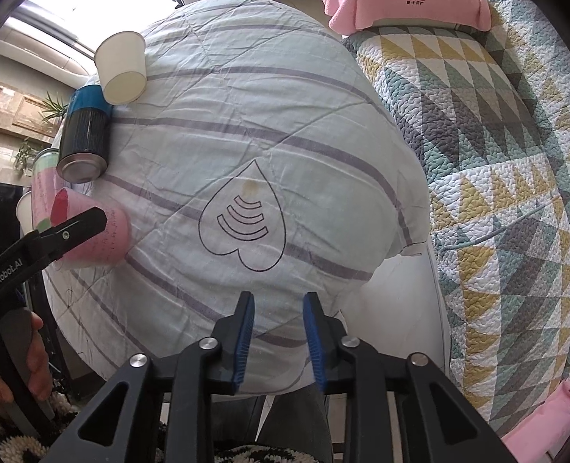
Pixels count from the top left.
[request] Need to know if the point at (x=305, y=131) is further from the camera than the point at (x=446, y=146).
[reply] nope
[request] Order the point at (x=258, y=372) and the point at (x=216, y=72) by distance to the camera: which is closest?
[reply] the point at (x=258, y=372)
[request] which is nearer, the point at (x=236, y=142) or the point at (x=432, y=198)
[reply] the point at (x=236, y=142)
